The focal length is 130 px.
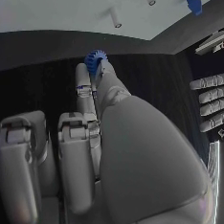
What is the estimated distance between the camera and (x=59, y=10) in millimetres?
96

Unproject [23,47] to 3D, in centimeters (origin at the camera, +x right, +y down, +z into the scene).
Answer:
(-9.7, -5.3, 11.5)

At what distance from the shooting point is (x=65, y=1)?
0.09 m

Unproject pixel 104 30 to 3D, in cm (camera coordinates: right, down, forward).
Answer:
(-1.1, -8.8, 16.1)

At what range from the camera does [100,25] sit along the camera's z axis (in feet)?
0.48

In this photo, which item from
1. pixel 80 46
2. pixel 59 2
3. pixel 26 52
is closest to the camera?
pixel 59 2

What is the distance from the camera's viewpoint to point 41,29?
106 millimetres

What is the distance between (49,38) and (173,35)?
31.1 cm

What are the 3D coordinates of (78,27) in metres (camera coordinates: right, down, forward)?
(-0.040, -0.075, 0.131)

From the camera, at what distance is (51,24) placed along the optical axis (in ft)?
0.35

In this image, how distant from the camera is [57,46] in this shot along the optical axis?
14.8 centimetres

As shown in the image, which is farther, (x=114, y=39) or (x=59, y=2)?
(x=114, y=39)

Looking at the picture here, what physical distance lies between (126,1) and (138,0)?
16 mm

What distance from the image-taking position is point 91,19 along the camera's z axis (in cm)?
12.9

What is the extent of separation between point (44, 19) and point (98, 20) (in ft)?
0.20

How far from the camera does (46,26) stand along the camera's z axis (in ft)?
0.35

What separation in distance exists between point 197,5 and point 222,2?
5.77 inches

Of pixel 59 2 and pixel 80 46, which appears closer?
pixel 59 2

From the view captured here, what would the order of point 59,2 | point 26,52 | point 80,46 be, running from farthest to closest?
1. point 80,46
2. point 26,52
3. point 59,2

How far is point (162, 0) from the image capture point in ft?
0.44

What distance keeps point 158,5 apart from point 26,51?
17.2 centimetres

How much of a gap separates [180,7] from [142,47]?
0.461 feet
